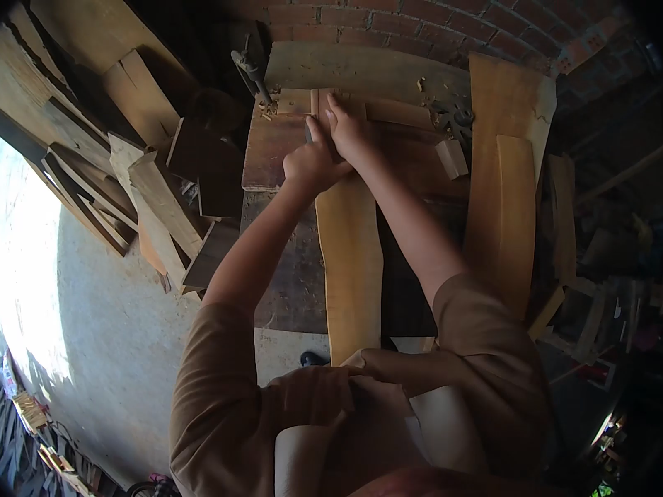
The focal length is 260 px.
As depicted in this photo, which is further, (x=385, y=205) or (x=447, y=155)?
(x=447, y=155)

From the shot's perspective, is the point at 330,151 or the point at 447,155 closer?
the point at 330,151

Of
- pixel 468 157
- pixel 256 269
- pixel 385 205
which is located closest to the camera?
pixel 256 269

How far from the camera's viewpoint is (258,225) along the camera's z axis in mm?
327

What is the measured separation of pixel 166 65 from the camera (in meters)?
0.492

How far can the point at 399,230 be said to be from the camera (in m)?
0.359

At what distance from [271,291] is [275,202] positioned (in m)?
0.204

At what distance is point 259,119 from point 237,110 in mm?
458

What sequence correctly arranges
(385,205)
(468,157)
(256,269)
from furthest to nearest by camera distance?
1. (468,157)
2. (385,205)
3. (256,269)

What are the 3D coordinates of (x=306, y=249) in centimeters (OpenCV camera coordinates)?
(-4.7, 0.2, 48.3)

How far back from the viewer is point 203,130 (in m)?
0.717

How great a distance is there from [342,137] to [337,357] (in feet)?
1.324

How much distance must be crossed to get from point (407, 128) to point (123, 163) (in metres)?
0.892

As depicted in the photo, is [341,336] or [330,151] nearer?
[330,151]

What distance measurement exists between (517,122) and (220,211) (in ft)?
2.927

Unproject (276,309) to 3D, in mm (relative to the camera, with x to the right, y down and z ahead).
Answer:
(-107, 119, 480)

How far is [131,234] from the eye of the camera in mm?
1141

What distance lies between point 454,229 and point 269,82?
1.707 feet

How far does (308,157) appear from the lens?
14.59 inches

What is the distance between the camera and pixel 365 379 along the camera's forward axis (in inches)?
8.92

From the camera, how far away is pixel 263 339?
4.059ft

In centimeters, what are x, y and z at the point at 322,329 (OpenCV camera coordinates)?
(-1.7, 16.0, 48.8)

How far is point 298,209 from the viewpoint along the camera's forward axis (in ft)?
1.160
